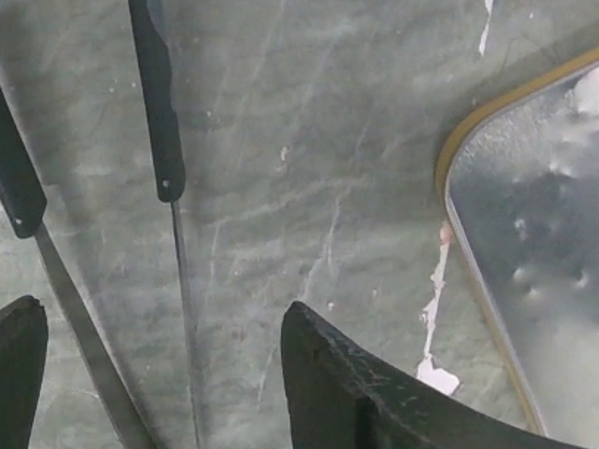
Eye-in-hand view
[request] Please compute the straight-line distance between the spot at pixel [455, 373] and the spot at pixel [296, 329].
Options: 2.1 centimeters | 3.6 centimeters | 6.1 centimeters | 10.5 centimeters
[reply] 10.5 centimeters
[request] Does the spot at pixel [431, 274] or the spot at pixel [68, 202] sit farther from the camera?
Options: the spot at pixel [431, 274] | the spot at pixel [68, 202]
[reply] the spot at pixel [431, 274]
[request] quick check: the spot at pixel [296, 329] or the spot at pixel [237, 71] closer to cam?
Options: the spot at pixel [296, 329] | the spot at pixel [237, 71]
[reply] the spot at pixel [296, 329]
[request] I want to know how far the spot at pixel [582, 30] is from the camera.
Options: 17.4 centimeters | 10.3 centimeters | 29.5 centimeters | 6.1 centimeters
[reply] 17.4 centimeters
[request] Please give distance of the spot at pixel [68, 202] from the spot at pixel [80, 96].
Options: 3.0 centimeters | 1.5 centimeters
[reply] 3.0 centimeters
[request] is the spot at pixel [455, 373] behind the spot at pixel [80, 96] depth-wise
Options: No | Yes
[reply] Yes
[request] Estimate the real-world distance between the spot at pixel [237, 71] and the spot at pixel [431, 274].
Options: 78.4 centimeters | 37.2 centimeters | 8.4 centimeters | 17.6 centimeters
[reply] 8.4 centimeters
